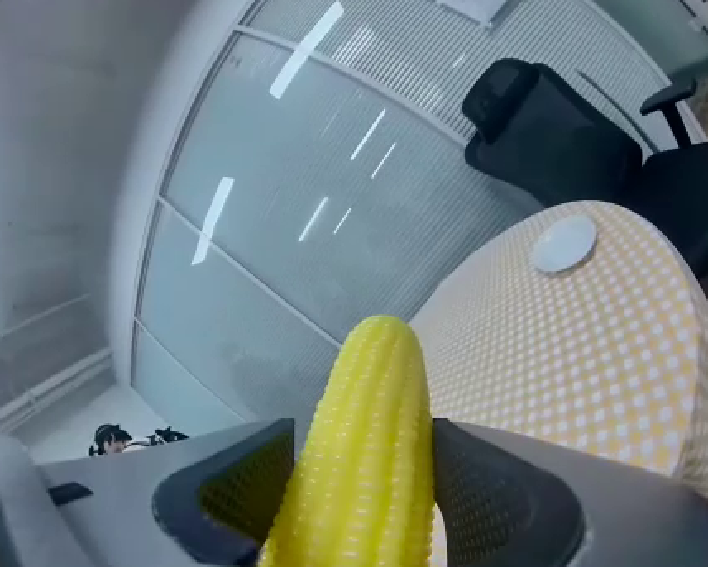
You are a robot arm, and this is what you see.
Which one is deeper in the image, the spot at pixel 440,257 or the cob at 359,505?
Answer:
the spot at pixel 440,257
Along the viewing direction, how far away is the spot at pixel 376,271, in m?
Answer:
approximately 1.14 metres
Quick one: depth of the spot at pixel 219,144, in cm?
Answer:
approximately 117 centimetres
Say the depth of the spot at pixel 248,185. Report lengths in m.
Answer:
approximately 1.19 metres
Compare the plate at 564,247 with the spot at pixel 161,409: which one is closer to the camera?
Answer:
the plate at 564,247
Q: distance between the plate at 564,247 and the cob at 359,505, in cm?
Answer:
approximately 48 centimetres
